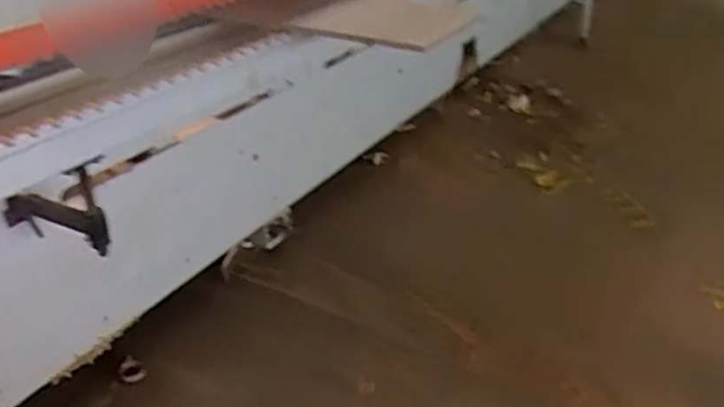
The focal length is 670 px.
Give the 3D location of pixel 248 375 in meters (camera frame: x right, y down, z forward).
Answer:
(-0.337, 0.512, 2.003)

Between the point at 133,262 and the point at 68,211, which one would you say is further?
the point at 133,262

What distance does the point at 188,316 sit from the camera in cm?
216.1

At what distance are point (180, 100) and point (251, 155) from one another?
2.014 feet

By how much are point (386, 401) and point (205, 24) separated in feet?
3.688

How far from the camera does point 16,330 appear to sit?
1636 millimetres

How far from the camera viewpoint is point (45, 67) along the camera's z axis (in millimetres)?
1456

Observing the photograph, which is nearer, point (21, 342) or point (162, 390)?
point (21, 342)

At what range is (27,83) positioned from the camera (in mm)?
1425

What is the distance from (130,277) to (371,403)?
0.788 m

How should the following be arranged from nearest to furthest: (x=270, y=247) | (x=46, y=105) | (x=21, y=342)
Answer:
(x=46, y=105) < (x=21, y=342) < (x=270, y=247)

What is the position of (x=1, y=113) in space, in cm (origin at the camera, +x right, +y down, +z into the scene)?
(-68.8, -17.1, 130.2)

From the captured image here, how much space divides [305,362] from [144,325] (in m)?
0.496

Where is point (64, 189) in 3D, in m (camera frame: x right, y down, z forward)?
(-0.710, -0.032, 1.623)

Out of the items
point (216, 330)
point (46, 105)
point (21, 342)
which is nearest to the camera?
point (46, 105)

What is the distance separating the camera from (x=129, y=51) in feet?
4.948

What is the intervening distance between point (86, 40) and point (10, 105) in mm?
249

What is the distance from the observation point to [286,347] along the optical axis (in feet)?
6.861

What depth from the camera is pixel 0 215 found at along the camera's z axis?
1552 millimetres

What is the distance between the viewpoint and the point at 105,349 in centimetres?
193.5

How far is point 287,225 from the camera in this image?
2.703 m

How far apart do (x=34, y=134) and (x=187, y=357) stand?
95.8cm

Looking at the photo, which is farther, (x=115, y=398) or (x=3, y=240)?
(x=115, y=398)
